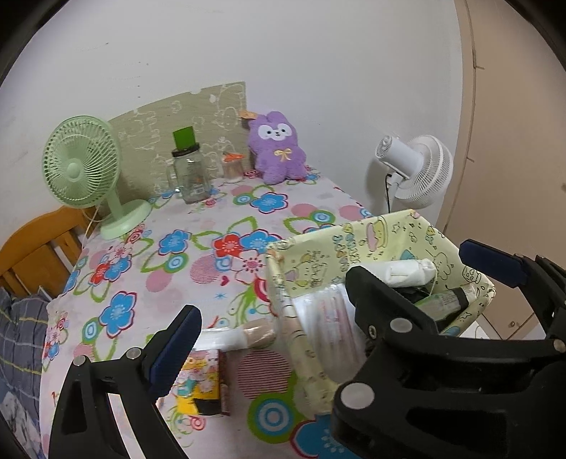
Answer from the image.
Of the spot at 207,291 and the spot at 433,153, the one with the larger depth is the spot at 433,153.
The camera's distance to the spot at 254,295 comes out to 0.28m.
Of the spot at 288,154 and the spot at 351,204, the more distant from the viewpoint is the spot at 288,154.
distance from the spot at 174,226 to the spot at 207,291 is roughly 0.22m
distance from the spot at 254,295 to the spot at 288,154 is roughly 0.39m
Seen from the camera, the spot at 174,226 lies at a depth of 0.44m.
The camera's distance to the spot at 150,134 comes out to 0.50m.
